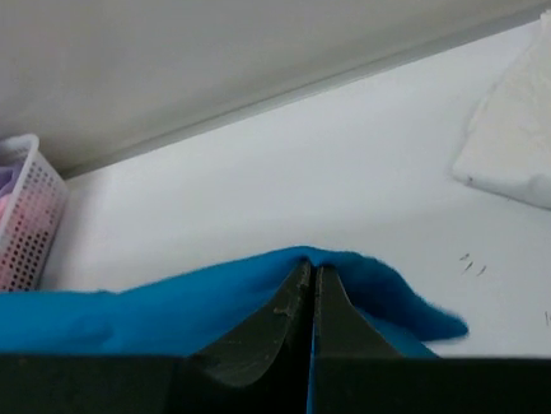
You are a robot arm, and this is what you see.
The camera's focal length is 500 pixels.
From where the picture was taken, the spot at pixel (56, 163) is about 0.911 metres away.
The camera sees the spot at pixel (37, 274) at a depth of 0.800 metres.
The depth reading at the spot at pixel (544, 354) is 0.398 metres.
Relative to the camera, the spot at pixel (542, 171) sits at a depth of 0.437 metres.
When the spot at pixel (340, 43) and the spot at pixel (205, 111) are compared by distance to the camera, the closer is the spot at pixel (340, 43).
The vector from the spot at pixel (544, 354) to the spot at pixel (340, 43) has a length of 0.460 metres.
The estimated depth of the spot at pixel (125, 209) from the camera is 0.789 metres.
